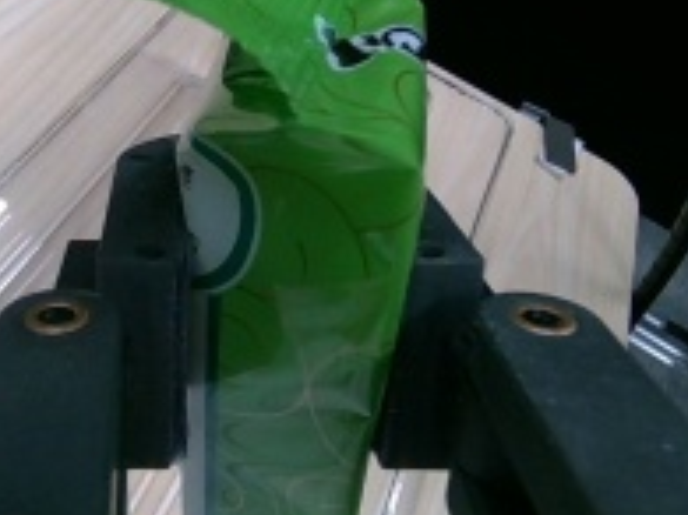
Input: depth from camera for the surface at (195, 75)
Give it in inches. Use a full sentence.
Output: The surface at (195, 75) sits 16.3 inches from the camera.
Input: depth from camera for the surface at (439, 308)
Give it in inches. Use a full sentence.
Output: The surface at (439, 308) sits 3.3 inches from the camera.
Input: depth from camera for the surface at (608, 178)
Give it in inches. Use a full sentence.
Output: The surface at (608, 178) sits 20.5 inches from the camera.
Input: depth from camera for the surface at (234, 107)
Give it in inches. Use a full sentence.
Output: The surface at (234, 107) sits 2.7 inches from the camera.
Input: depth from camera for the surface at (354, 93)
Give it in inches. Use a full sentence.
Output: The surface at (354, 93) sits 2.7 inches from the camera.
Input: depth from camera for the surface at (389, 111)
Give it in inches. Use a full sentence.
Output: The surface at (389, 111) sits 2.7 inches from the camera.
